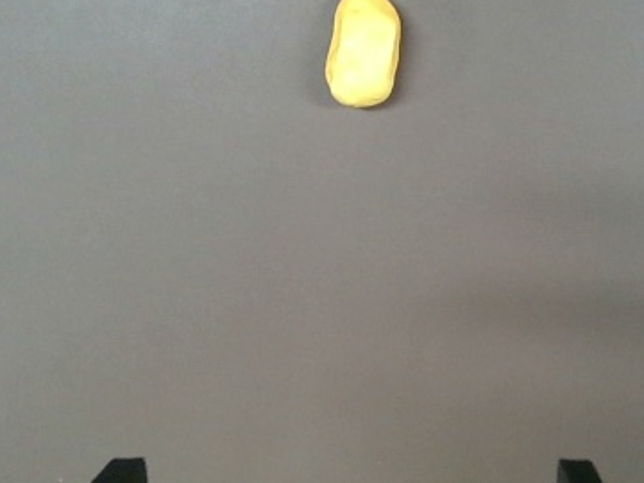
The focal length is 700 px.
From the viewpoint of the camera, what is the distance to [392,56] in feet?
1.82

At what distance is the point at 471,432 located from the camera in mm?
666

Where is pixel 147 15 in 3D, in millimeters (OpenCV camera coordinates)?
(-150, -197, 621)

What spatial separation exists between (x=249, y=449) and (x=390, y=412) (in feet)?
0.48

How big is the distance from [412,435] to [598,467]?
0.19 m

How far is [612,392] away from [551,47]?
0.33 metres

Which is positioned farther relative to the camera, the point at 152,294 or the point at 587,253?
the point at 152,294

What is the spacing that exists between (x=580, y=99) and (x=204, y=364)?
1.404ft

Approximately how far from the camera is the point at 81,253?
67.8 centimetres

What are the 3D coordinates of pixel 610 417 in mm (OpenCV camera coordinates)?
(279, 171, 643)

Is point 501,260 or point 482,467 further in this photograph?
point 482,467

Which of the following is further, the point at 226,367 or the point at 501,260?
the point at 226,367

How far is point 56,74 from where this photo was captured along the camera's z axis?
644 millimetres

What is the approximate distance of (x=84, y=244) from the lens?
2.218ft

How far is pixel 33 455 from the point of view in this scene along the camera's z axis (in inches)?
28.93

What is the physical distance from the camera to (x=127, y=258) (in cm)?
67.3

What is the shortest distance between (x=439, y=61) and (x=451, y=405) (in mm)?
323

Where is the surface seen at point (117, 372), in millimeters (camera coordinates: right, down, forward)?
(-198, 129, 701)

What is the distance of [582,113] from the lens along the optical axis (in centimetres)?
58.7

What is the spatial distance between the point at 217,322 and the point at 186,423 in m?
0.11

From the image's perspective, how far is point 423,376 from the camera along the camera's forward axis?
0.66 metres
